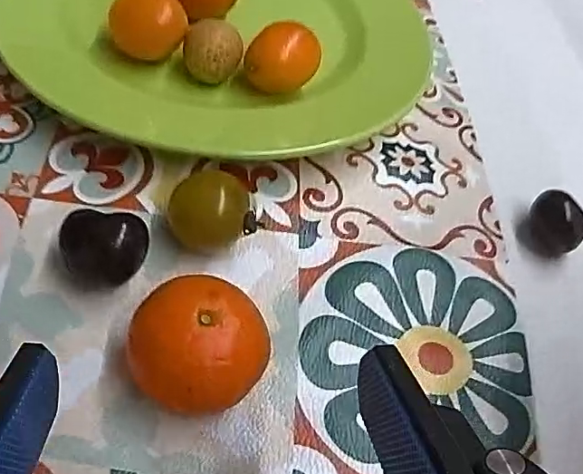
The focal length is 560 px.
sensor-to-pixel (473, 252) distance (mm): 222
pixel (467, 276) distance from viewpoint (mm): 214
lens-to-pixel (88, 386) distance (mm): 155
